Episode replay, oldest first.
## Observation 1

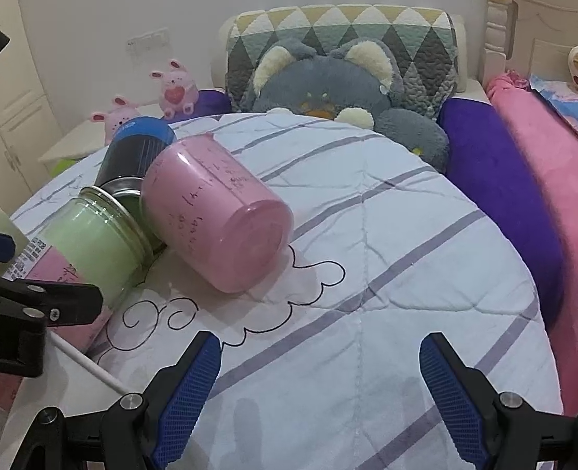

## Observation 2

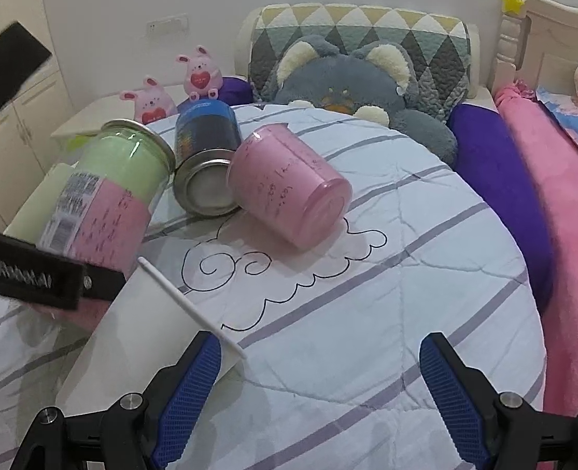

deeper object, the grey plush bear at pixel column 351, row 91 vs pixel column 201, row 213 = the grey plush bear at pixel column 351, row 91
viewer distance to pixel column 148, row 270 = 12.7 cm
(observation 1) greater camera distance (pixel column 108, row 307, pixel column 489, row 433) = pixel column 108, row 307
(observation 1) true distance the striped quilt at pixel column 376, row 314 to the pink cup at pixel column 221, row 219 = 8.4 cm
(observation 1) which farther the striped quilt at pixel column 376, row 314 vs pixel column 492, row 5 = pixel column 492, row 5
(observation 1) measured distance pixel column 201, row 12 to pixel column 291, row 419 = 125.6 cm
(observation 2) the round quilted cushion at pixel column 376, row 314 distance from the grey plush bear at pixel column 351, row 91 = 69.3 cm
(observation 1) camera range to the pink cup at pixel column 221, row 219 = 13.7 cm
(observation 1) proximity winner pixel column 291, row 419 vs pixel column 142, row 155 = pixel column 291, row 419
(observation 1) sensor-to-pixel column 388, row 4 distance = 74.5 cm
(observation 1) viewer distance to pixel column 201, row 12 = 93.4 cm
